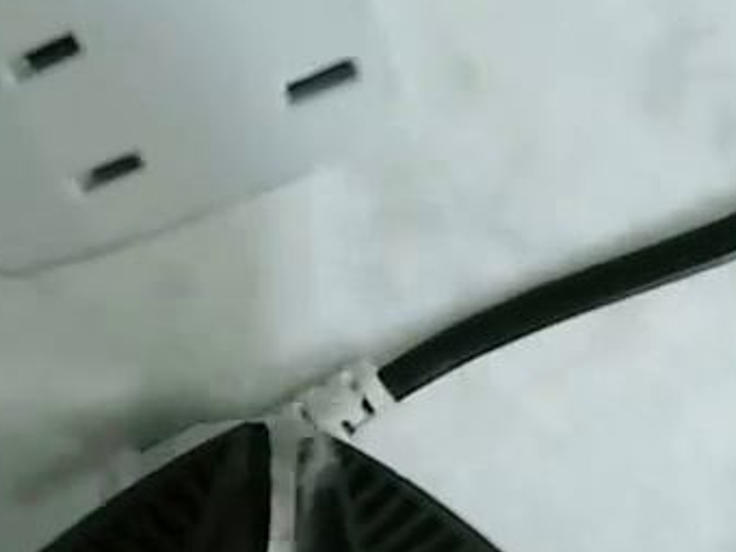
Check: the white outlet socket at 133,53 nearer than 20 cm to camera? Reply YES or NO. YES
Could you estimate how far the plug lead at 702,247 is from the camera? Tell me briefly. Around 13.1 cm.
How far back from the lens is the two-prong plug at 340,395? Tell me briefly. The camera is 13.8 cm from the two-prong plug at 340,395.
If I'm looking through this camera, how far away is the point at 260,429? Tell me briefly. 13.2 cm.
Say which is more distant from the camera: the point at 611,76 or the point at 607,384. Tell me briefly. The point at 607,384 is deeper.
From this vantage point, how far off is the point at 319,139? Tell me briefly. The point at 319,139 sits about 11.1 cm away.
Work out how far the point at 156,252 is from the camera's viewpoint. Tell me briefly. Close to 12.7 cm.
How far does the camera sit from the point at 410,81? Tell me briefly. 11.8 cm or so.
